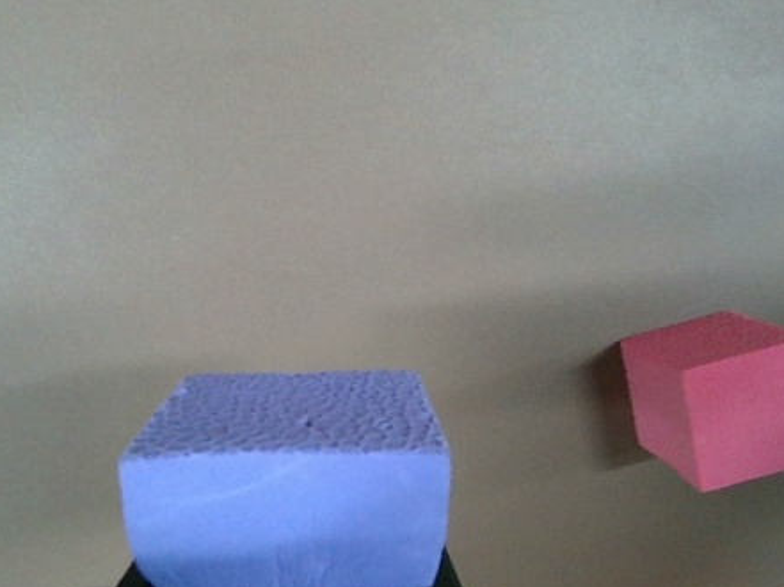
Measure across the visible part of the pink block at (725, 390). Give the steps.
Real size: about 8.1 cm
Edges: (707, 317), (747, 479)
Apparent size = sqrt((747 - 707)^2 + (479 - 317)^2) = 167 px
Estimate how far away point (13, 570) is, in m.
0.359
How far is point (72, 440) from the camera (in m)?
0.348
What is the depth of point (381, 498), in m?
0.126
